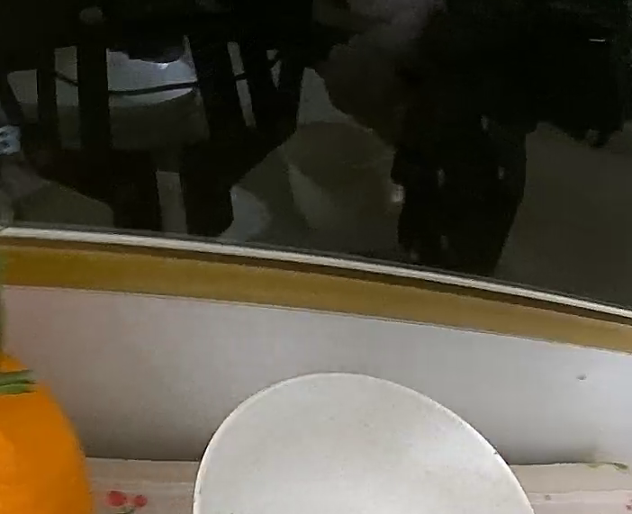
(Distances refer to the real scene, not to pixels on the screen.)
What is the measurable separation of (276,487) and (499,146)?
0.12m

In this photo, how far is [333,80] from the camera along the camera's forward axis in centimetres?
16.1

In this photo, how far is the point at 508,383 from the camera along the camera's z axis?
307 mm

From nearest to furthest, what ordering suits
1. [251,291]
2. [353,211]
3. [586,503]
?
[353,211] → [251,291] → [586,503]

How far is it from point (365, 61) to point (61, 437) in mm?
129

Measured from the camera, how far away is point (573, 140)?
0.19m

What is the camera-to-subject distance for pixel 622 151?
0.641 feet

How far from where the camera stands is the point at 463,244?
0.658ft

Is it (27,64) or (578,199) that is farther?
(578,199)

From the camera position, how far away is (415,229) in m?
0.19

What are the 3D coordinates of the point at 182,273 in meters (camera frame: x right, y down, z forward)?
(-0.043, 0.005, 0.214)

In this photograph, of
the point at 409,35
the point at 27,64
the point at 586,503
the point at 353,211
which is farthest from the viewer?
the point at 586,503

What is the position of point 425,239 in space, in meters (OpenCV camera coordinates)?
(0.032, -0.006, 0.196)

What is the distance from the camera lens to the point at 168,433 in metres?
0.25

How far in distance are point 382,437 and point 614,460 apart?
22.6 centimetres

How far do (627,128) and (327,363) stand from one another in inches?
5.83

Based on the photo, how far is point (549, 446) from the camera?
0.34 meters

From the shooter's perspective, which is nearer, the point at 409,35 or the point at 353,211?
the point at 409,35

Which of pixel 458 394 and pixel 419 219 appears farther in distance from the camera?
pixel 458 394

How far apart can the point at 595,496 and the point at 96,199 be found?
27.6 centimetres

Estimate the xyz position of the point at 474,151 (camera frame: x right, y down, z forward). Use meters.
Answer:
(0.044, -0.031, 0.183)

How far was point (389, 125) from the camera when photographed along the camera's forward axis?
0.566ft

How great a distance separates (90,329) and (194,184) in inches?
3.56
